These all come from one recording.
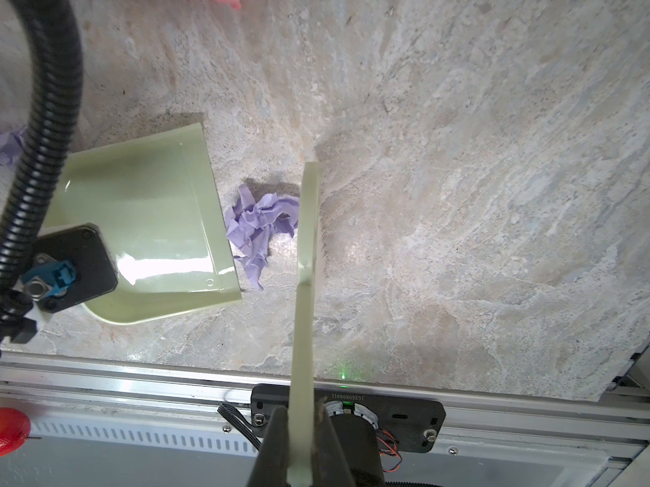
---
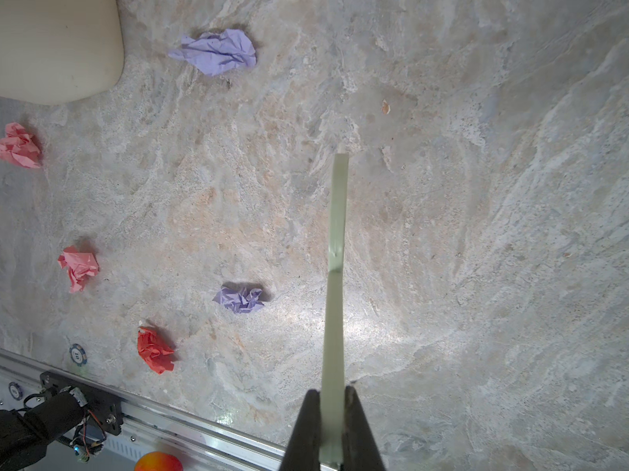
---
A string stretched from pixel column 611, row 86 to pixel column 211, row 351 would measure 19 inches.
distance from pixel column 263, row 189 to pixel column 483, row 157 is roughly 9 inches
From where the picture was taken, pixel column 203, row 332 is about 15 inches away.
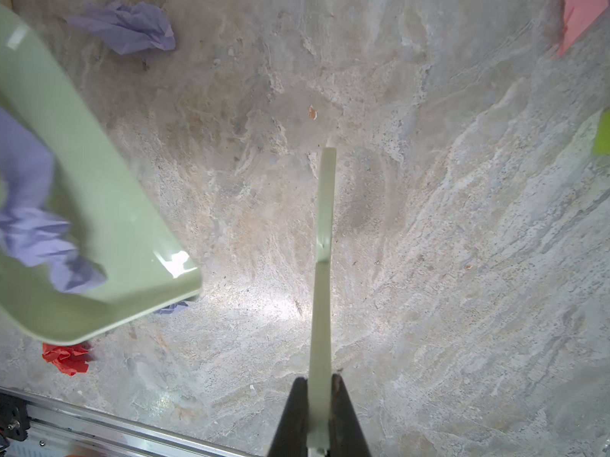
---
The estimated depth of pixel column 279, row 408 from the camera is 12 inches.
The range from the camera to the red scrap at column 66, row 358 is 14 inches.
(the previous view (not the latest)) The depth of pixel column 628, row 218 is 8 inches.
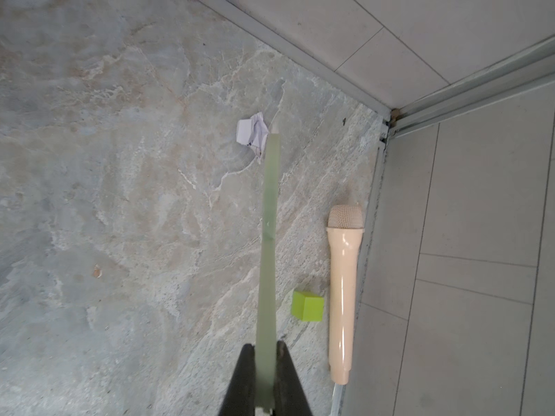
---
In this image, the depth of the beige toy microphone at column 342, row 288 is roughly 13 inches.
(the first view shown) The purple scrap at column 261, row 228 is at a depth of 8 inches.
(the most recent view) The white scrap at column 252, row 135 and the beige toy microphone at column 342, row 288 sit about 9 inches from each other.
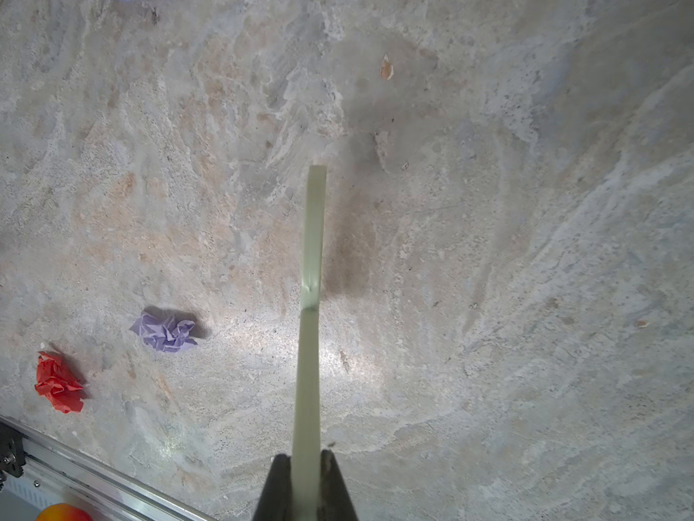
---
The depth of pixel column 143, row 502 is 13 inches.
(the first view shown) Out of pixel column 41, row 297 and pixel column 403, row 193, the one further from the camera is pixel column 403, row 193.
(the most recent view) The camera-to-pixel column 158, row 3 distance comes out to 9 inches.
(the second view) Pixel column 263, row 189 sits 12 inches from the camera.
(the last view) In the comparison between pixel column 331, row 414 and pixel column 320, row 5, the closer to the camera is pixel column 320, row 5.
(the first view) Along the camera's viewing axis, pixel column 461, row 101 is 8 inches out.
